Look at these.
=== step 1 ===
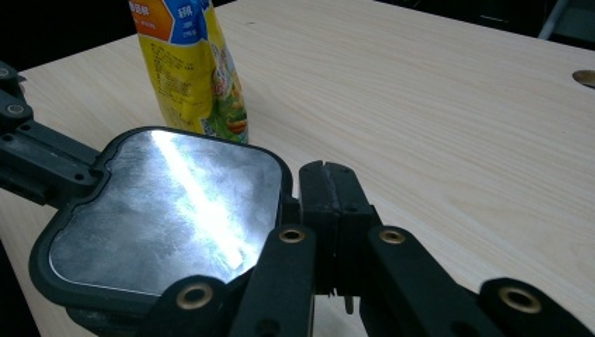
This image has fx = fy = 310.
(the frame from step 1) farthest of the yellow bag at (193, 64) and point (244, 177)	The yellow bag at (193, 64).
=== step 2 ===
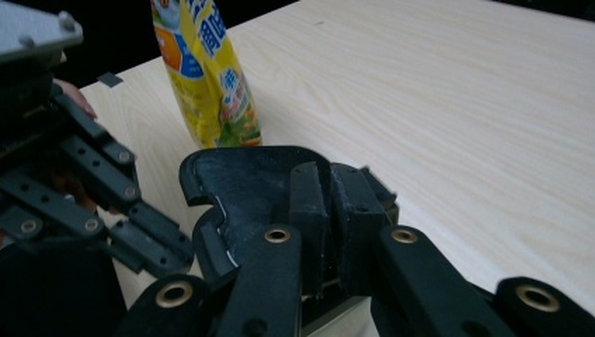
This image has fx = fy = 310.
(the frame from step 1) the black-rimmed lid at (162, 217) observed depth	112 millimeters.
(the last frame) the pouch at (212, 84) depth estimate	210 millimeters.
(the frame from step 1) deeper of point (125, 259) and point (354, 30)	Point (354, 30).
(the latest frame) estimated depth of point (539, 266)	196 millimeters.
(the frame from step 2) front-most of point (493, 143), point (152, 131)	Point (493, 143).
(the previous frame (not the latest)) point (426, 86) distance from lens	341 millimeters.
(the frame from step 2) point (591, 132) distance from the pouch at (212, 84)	323 millimeters.
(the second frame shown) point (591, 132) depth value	266 millimeters.
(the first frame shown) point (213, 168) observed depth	109 millimeters.
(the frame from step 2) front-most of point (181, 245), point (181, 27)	Point (181, 245).
